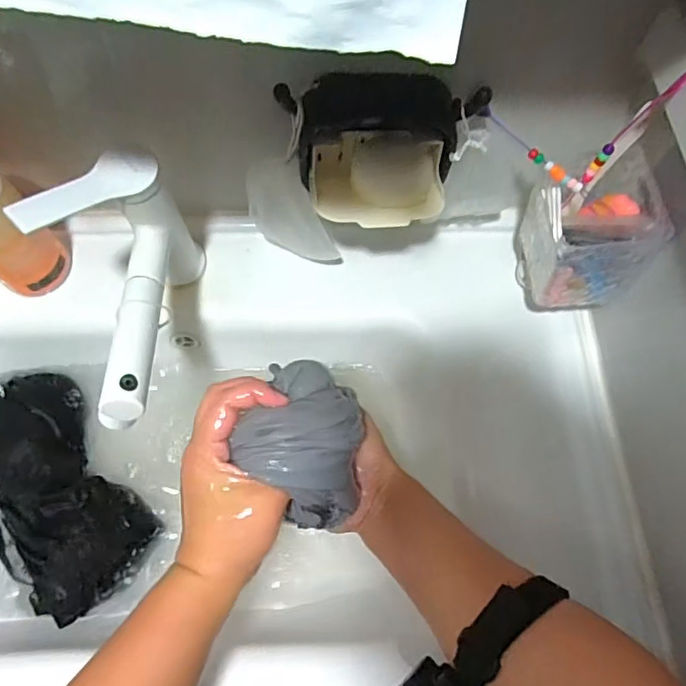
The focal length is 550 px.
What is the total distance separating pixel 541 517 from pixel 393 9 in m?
0.426

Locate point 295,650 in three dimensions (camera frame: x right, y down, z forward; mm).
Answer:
(-38, 246, 441)

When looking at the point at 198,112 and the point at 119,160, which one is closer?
the point at 119,160

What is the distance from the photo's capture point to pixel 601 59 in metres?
0.449

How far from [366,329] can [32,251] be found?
0.327 m

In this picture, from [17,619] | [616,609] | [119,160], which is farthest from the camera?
[17,619]

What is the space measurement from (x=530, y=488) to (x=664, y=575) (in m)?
0.118

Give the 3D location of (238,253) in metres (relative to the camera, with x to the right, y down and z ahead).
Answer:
(-0.109, -0.093, 0.575)

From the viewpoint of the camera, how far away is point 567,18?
44.6 cm

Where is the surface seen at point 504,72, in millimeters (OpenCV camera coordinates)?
(143, -239, 487)

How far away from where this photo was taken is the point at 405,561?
0.375m

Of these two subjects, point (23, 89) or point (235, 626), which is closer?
point (23, 89)

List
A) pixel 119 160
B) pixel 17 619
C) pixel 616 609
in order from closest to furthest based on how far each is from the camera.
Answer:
pixel 119 160, pixel 616 609, pixel 17 619

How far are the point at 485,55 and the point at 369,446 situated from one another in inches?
13.91

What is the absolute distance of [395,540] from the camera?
0.386 meters

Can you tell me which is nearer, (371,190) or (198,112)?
(371,190)

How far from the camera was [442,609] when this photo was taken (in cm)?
34.3

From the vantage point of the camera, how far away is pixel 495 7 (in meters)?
0.461

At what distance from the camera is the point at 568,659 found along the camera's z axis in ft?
0.939

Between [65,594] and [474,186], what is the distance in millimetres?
524

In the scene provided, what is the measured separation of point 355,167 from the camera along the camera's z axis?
17.99 inches

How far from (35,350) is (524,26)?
57.9 centimetres

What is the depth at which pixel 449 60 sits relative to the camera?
194 millimetres
